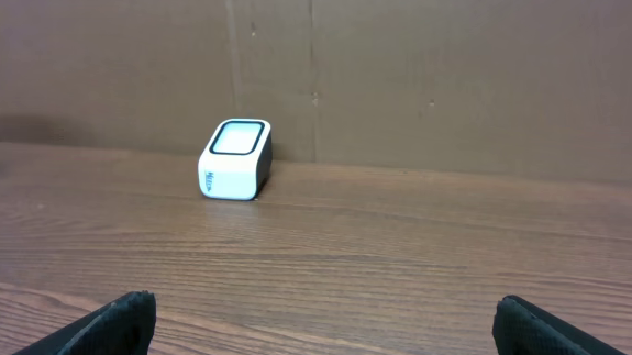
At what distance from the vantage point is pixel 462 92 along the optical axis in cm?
54.5

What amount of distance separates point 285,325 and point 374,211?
0.22 m

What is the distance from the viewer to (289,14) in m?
0.56

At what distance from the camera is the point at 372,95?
0.58 metres

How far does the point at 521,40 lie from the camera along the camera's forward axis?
496 millimetres

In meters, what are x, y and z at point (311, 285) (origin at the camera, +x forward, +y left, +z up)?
(0.362, 0.004, -0.110)

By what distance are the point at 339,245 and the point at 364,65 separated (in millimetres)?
301

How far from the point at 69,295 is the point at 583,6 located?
0.70 m

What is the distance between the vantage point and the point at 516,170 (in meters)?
0.57

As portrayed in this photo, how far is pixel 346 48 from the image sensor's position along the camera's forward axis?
56.3cm

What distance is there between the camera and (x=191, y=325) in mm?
321

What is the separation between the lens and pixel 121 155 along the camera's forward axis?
721 mm

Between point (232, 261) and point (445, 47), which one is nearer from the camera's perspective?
point (232, 261)

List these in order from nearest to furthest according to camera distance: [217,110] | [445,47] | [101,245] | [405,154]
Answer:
[101,245], [445,47], [405,154], [217,110]

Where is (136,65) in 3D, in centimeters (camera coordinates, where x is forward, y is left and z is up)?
(67.3, 33.5, 21.0)

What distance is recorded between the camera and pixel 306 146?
0.65m

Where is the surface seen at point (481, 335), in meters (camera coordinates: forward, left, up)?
(0.298, -0.142, -0.135)

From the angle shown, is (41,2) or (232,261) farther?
(41,2)

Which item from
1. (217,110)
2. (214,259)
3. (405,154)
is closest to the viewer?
(214,259)

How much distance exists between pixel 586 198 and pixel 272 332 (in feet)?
1.59

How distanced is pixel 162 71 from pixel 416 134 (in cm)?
47.3

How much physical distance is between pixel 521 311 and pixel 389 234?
0.36 metres

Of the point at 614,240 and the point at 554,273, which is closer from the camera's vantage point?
the point at 554,273
